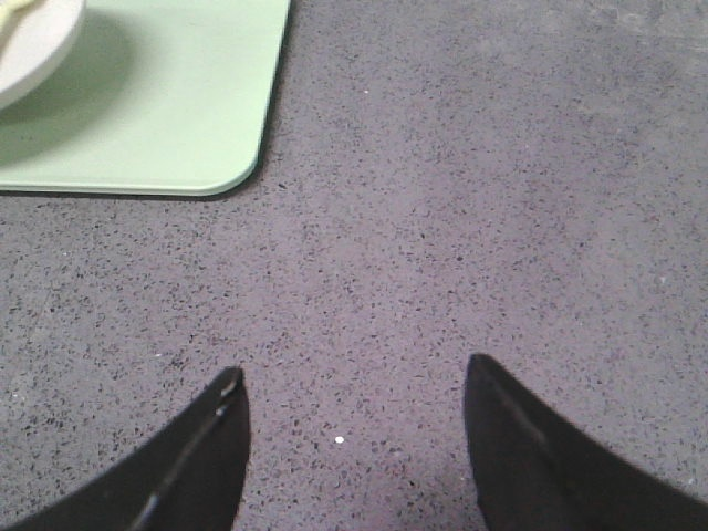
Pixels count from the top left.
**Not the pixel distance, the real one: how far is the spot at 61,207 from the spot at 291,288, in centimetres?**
Straight line: 16.3 cm.

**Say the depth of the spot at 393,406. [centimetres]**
Looks like 26.9 cm.

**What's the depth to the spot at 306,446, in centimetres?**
It's about 25.8 cm away.

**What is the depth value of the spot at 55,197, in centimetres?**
Depth: 35.5 cm.

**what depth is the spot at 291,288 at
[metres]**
The depth is 0.311 m.

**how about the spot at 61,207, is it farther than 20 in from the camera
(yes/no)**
no

